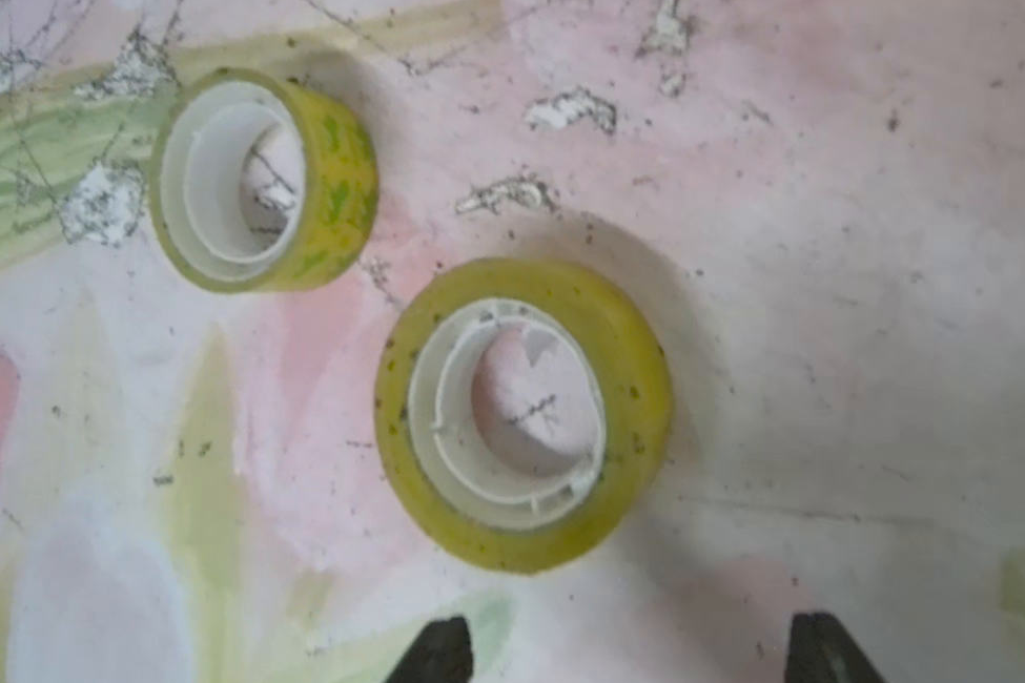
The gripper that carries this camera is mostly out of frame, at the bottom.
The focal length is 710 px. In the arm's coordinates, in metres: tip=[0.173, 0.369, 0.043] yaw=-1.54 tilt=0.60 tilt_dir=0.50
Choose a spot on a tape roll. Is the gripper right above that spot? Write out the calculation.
Tape roll: at (508, 518)
Going straight down, the gripper lands at: (673, 578)
Gap right in the picture ≈ -0.025 m
Gap up in the picture ≈ 0.012 m
Picture right, in the arm's axes = (cos(yaw), sin(yaw)) = (cos(-1.54), sin(-1.54)) = (0.031, -1.000)
Picture up, in the arm's axes = (-sin(yaw), cos(yaw)) = (1.000, 0.031)
Move = gap right · picture right + gap up · picture up = -0.025 · (0.031, -1.000) + 0.012 · (1.000, 0.031) = (0.011, 0.025) m
Goal = tip + move = (0.173, 0.369) + (0.011, 0.025) = (0.184, 0.394) m
Distance to move = √(0.011² + 0.025²) = 0.027 m
Lined up (within 0.02 m)? 0.027 ≥ 0.02, so no
